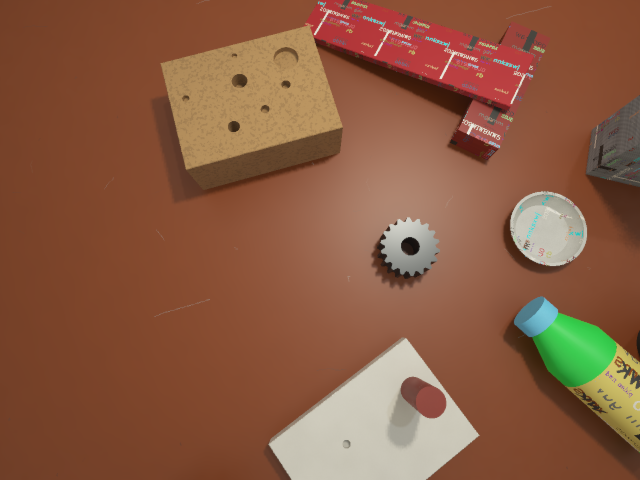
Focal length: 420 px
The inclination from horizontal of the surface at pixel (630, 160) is 90°.
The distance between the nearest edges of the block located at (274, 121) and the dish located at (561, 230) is 156mm.
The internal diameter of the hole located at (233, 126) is 10mm.
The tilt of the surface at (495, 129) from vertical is 90°.
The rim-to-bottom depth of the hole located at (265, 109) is 5mm.
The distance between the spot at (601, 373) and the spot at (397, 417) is 146mm.
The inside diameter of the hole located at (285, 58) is 21mm.
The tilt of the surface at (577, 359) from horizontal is 35°.
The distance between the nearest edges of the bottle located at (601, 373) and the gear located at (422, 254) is 77mm.
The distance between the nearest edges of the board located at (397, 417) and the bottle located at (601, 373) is 72mm.
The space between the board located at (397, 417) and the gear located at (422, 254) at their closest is 48mm.
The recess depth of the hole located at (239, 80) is 13mm.
